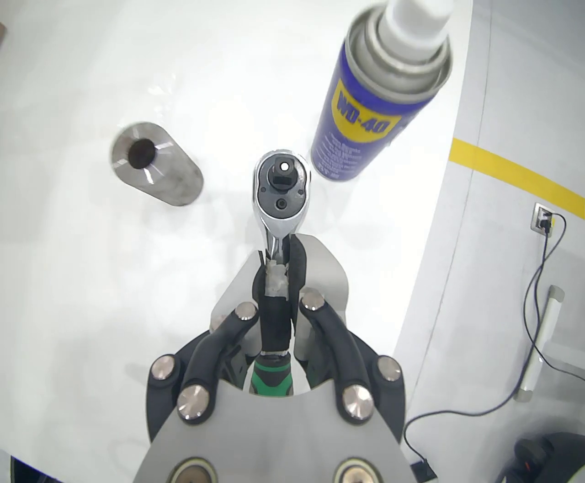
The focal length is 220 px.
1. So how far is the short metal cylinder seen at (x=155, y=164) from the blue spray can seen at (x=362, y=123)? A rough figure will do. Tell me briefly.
Looks like 0.11 metres.
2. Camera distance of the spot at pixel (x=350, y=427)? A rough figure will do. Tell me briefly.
Close to 0.05 metres.
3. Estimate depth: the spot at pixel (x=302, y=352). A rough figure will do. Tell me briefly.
0.09 metres or so.
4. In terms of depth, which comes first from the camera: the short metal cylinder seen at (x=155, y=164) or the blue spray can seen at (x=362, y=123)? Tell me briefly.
The blue spray can is nearer the lens.
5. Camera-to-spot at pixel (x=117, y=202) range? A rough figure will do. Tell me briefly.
It's 0.17 metres away.
